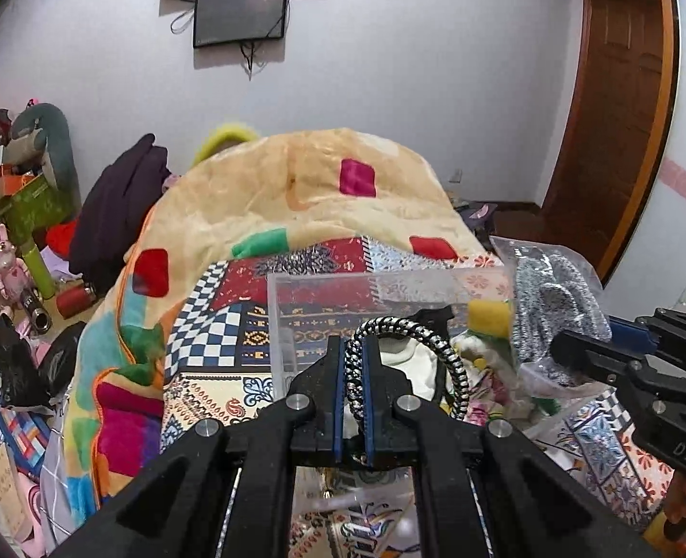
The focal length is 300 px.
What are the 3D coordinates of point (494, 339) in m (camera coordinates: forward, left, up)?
(0.209, -0.120, -0.049)

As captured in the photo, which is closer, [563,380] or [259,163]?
[563,380]

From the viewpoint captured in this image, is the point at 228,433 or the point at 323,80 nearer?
the point at 228,433

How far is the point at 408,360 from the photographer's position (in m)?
0.202

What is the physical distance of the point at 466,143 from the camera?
150.5cm

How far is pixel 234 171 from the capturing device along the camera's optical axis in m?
0.573

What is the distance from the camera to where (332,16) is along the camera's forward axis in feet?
3.024

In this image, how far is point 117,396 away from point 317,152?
589mm

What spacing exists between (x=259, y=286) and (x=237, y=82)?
1188mm

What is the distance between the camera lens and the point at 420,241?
0.534m

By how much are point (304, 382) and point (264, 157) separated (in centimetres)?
59.1

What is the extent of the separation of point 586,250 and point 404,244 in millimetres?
1776

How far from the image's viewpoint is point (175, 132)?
109.9 cm

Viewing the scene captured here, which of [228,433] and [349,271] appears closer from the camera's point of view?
[228,433]

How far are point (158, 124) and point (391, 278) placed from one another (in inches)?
55.50

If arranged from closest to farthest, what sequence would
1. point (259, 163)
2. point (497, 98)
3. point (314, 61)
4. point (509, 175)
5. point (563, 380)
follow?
point (563, 380) → point (259, 163) → point (314, 61) → point (497, 98) → point (509, 175)

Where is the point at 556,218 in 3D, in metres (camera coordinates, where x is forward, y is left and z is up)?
(1.726, -1.573, 0.439)

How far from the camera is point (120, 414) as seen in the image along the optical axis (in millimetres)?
290

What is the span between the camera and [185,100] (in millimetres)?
1015

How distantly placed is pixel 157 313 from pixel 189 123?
3.599 feet

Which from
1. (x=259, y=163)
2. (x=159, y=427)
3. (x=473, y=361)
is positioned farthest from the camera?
(x=259, y=163)

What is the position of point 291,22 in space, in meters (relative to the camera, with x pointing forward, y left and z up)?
(0.905, 0.240, 1.109)

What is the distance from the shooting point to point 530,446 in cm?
5.2
